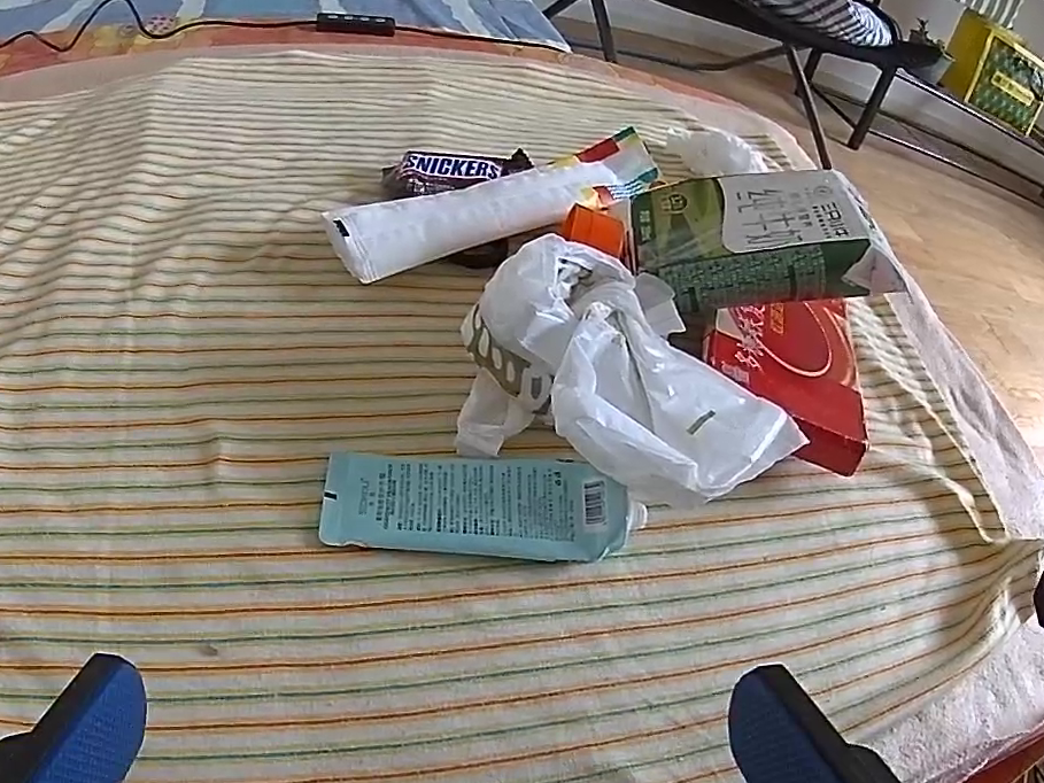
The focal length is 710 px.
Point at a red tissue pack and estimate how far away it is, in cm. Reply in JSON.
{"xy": [794, 366], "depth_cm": 27.1}
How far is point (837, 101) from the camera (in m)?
1.58
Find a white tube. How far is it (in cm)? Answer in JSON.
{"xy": [455, 224], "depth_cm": 30.1}
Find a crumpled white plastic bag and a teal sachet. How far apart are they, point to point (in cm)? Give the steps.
Crumpled white plastic bag: at (610, 361), depth ≈ 23.6 cm
Teal sachet: at (468, 506), depth ≈ 22.7 cm
Offset in the image plane ≈ 7.0 cm
Depth offset = 23.6 - 22.7 = 0.9 cm
Straight-line distance = sqrt(offset in the image plane^2 + depth offset^2) = sqrt(7.0^2 + 0.9^2) = 7.1 cm
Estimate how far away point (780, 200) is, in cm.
27.6
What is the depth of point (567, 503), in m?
0.23
